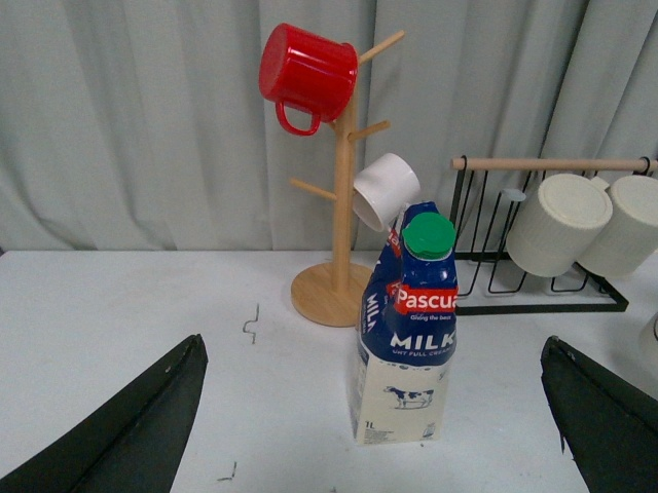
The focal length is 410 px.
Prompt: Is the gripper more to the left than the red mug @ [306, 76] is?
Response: No

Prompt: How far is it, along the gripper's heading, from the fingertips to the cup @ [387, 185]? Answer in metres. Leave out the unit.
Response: 0.359

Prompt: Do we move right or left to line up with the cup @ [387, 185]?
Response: right

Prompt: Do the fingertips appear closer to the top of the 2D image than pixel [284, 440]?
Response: Yes

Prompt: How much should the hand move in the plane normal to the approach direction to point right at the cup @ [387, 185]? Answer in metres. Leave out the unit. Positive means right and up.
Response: (0.056, -0.095)

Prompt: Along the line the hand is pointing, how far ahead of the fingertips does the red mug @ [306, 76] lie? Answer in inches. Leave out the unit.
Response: 12.0

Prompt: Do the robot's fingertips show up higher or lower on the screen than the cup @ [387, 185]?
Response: Lower

